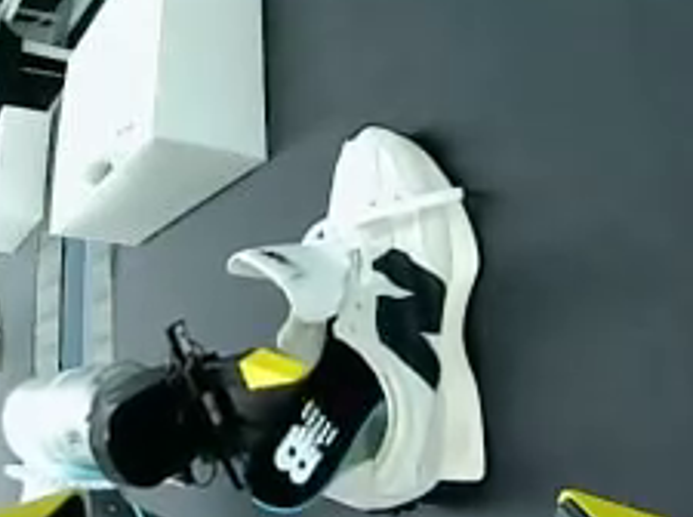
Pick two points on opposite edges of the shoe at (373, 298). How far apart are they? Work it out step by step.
Real size ~ 23.2 cm
Edges: (330, 194), (449, 478)
Size in pixels = sqrt((449 - 330)**2 + (478 - 194)**2) = 308 px
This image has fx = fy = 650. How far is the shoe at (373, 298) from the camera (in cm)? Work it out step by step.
Distance = focal length * real size / size in pixels = 650 * 23.2 / 308 = 49.0 cm
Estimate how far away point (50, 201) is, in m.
1.605
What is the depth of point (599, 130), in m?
0.393
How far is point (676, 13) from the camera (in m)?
0.348
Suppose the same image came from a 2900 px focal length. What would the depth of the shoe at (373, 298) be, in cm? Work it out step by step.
Distance = focal length * real size / size in pixels = 2900 * 23.2 / 308 = 218.4 cm
